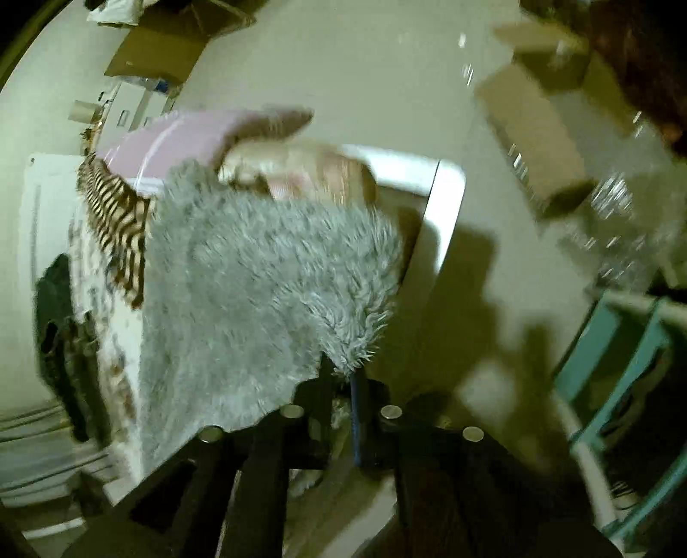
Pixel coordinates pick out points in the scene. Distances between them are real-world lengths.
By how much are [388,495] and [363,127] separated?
3.248 feet

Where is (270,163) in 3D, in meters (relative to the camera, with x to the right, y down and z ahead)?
(-0.068, -0.120, 0.226)

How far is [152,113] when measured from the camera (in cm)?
102.8

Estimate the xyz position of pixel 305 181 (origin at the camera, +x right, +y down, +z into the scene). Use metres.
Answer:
(-0.030, -0.090, 0.206)

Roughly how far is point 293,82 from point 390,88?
0.357 meters

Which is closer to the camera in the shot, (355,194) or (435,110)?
(355,194)

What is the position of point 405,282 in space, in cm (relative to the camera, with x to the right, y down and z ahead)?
(8.4, -1.0, 34.9)

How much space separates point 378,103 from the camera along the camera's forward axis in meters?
0.548

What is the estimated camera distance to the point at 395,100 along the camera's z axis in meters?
0.529

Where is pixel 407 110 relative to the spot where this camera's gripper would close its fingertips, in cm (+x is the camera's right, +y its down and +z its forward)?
(15.5, -46.9, 39.0)

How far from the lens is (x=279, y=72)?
68.9 cm

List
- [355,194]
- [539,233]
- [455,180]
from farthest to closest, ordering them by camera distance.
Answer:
1. [539,233]
2. [455,180]
3. [355,194]

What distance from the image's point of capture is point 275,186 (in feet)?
0.720

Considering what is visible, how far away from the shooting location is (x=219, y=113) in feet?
0.869

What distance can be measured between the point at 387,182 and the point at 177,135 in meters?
0.306

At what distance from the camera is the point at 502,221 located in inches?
19.42

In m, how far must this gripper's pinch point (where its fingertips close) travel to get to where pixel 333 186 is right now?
0.135

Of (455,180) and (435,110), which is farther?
(435,110)

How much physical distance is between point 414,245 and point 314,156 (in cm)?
18.9

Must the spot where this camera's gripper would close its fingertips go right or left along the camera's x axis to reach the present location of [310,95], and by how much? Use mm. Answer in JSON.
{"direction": "left", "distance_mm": 98}

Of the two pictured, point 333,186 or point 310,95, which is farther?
point 310,95

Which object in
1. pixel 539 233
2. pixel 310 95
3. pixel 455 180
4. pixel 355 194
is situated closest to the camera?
pixel 355 194

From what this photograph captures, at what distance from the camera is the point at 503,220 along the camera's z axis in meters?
0.492

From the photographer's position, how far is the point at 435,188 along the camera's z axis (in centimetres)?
32.4

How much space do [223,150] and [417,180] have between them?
0.832 feet

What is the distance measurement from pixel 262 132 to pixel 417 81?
0.488 meters
